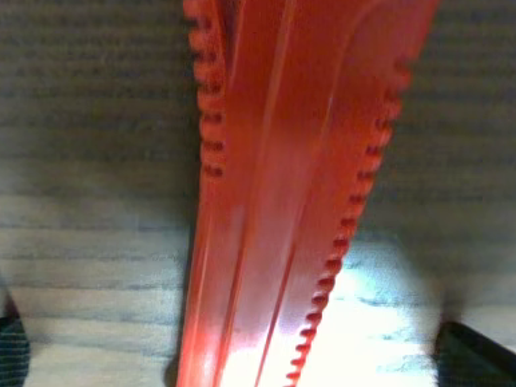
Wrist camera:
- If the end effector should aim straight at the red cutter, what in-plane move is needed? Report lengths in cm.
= 1.2 right and 6.8 up
